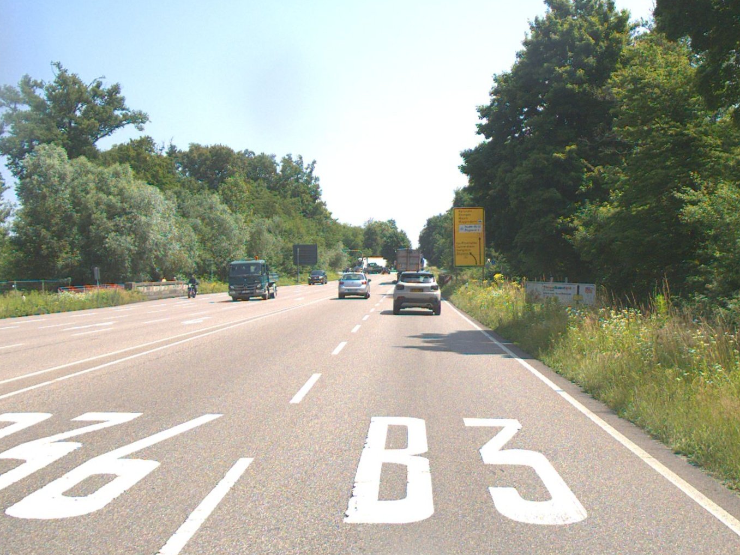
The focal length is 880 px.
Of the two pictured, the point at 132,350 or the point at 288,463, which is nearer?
the point at 288,463

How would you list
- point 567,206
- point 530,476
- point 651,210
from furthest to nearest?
point 567,206
point 651,210
point 530,476

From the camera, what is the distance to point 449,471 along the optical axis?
687cm

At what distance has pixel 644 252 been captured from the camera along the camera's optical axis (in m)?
35.2

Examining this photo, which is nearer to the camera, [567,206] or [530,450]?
[530,450]

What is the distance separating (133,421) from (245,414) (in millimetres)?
1152

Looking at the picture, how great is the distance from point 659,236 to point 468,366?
21927 mm

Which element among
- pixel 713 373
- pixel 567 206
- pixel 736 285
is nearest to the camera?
pixel 713 373

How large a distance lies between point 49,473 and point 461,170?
54660 mm

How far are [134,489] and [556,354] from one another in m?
10.2

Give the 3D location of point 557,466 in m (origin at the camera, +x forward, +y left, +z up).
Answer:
(6.93, -1.49, -1.44)

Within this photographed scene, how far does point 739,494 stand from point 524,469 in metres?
1.63

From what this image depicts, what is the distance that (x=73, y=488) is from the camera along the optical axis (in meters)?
6.39

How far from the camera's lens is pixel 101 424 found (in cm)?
882

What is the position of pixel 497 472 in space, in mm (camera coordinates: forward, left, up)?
(6805, -990, -1445)

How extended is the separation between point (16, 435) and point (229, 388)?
3347 mm

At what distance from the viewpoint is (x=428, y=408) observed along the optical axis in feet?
32.4

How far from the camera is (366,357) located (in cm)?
1538

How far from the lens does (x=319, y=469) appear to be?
22.6ft

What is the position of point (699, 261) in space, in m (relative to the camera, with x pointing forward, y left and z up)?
(35.12, -13.47, 0.62)

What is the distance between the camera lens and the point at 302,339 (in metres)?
19.4

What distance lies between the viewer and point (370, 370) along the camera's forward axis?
536 inches

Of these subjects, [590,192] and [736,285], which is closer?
[736,285]
